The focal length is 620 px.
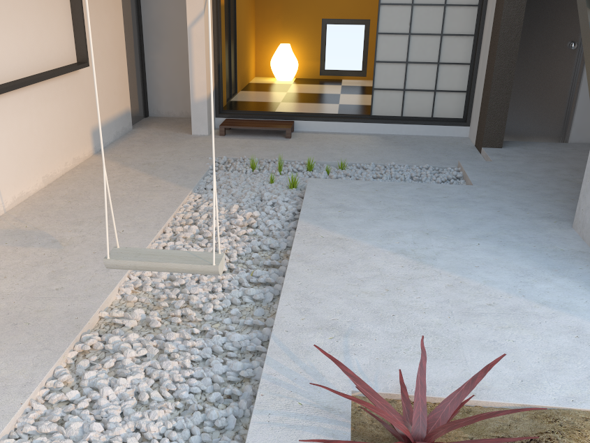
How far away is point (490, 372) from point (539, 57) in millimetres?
4218

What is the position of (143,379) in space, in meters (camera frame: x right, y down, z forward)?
(-0.59, 0.61, 2.36)

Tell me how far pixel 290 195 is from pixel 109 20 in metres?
2.57

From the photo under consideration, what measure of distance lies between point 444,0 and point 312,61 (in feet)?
10.3

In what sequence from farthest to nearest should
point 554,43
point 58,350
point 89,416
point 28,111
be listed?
1. point 554,43
2. point 28,111
3. point 58,350
4. point 89,416

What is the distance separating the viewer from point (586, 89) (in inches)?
223

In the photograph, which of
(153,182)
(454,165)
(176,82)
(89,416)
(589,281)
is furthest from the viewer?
(176,82)

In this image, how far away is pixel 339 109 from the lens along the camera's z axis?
6.80m

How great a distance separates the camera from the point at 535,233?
3672 mm

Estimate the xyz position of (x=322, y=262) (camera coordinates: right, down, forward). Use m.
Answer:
(0.14, 0.21, 3.21)

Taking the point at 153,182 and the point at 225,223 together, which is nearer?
the point at 225,223

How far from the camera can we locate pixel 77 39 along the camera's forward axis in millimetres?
4854

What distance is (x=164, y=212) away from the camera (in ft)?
13.2

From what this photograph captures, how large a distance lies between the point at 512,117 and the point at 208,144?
9.33 feet

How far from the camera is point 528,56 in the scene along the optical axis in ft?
18.8

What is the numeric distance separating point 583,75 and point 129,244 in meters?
4.32

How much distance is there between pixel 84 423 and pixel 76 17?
144 inches

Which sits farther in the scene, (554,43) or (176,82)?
(176,82)

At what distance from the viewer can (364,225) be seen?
12.2 feet

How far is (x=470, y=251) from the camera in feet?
11.1

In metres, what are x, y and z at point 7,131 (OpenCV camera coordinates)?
(-1.85, -0.58, 3.95)

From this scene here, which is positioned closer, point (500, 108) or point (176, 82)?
point (500, 108)

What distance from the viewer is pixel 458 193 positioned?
434cm
